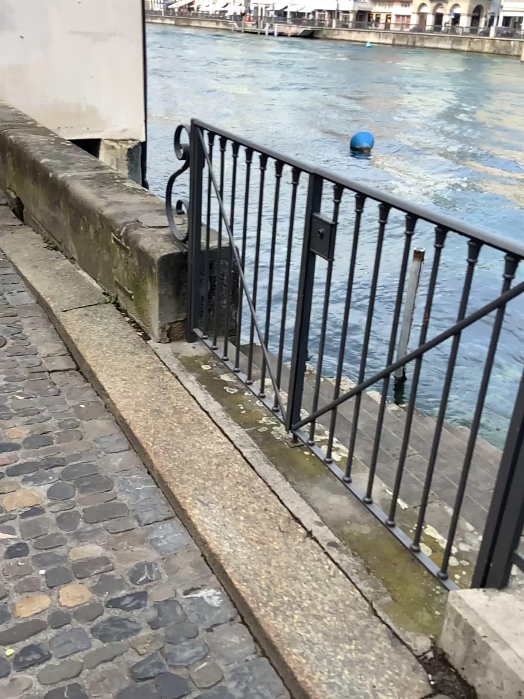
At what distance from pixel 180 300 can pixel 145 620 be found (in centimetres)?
165

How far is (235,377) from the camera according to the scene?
3022 millimetres

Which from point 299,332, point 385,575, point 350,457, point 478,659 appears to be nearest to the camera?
point 478,659

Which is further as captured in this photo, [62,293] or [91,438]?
[62,293]

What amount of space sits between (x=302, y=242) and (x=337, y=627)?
1166 mm

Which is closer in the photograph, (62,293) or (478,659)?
(478,659)

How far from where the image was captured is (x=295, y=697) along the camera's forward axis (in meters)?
1.66

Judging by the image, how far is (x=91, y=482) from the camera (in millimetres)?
2432

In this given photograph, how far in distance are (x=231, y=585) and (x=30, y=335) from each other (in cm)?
211

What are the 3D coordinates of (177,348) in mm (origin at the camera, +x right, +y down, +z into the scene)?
(-403, -5, 3251)

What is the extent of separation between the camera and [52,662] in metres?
1.72

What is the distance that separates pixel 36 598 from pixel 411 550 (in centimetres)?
111

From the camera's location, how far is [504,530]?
1602 mm

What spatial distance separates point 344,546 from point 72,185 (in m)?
3.22

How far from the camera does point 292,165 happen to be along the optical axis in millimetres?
2199

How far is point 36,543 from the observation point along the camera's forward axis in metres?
2.11

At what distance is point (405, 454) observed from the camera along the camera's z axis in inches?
111

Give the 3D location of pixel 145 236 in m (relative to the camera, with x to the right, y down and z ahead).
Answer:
(-0.60, -0.58, 3.49)

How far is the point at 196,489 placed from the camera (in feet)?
7.64

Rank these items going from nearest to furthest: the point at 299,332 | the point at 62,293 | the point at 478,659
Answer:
the point at 478,659 < the point at 299,332 < the point at 62,293

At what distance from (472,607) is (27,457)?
5.50ft

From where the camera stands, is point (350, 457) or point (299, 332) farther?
point (350, 457)

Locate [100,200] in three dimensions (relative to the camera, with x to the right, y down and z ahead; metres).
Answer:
(-0.96, -0.89, 4.07)
